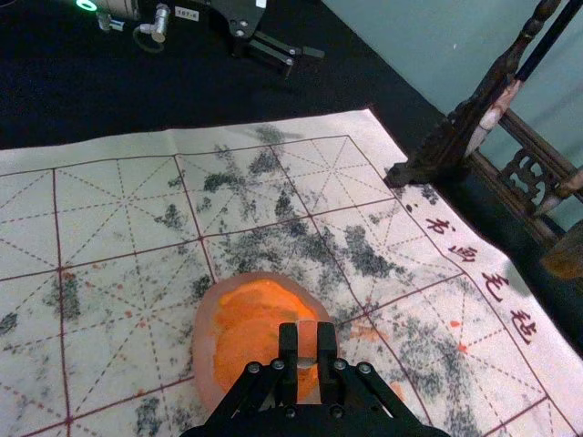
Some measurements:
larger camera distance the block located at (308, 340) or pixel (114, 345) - Pixel (114, 345)
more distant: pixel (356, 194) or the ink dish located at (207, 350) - Pixel (356, 194)
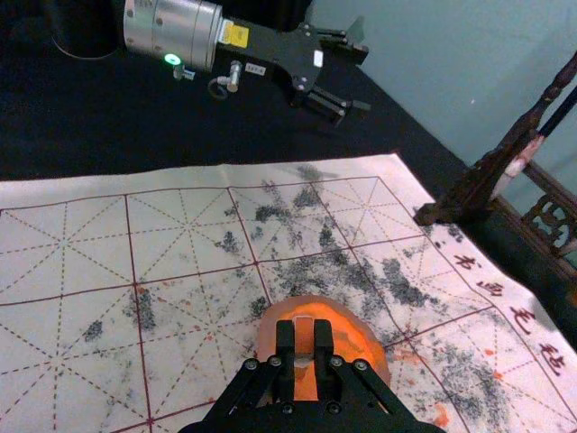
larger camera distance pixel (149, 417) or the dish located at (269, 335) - The dish located at (269, 335)
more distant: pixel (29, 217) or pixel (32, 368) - Pixel (29, 217)
